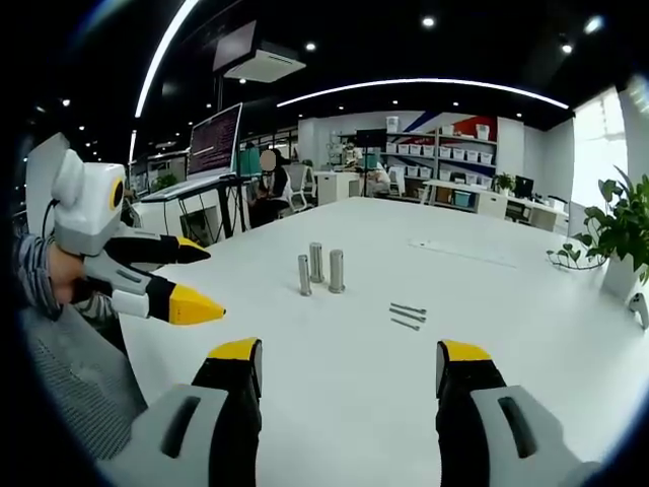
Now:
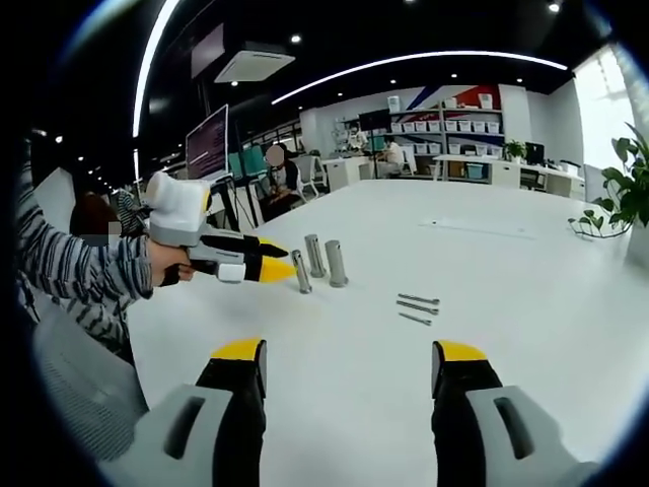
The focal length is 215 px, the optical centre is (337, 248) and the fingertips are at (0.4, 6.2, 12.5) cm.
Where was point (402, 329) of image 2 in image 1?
[394, 335]
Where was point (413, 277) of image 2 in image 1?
[403, 290]
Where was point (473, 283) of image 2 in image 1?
[456, 299]
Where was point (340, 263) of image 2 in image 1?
[340, 271]
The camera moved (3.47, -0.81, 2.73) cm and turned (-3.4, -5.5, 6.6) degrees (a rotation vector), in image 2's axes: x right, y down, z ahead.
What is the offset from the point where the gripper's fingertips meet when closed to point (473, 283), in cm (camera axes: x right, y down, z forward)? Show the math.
Same point in image 1: (456, 299)
Lens distortion: too large to triangulate
Depth by eye ≈ 25.0 cm
Right of the camera ≈ 18.5 cm
Down from the camera ≈ 4.8 cm
Offset = (right, down, depth) − fingertips = (18.5, 4.8, 25.0) − (0.4, 6.2, 12.5) = (18.1, -1.4, 12.5) cm
Would the fingertips close on that exact spot? no
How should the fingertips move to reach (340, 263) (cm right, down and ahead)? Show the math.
Same point in image 1: (340, 271)
Lens distortion: small
Without the rotation = (340, 271) rotated by (3.4, 5.5, -6.6) degrees = (363, 257)
Shift in x = 363 − 340 = 23 px
Pixels from centre = 363 − 337 = 26 px
Depth = (focal length × move right − pixels from centre × move ahead) ÷ shift = (215 × 3.47 − 26 × 2.73) ÷ 23 = (746.05 − 70.98) ÷ 23 = 675.07 ÷ 23 = 29.4 cm
Right of the camera = (x − centre x) × depth ÷ focal length = (340 − 337) × 29.4 ÷ 215 = 0.4 cm
Down from the camera = (y − centre y) × depth ÷ focal length = (263 − 248) × 29.4 ÷ 215 = 2.1 cm
Offset = (right, down, depth) − fingertips = (0.4, 2.1, 29.4) − (0.4, 6.2, 12.5) = (0.0, -4.1, 16.9) cm
Would the fingertips close on that exact spot? no
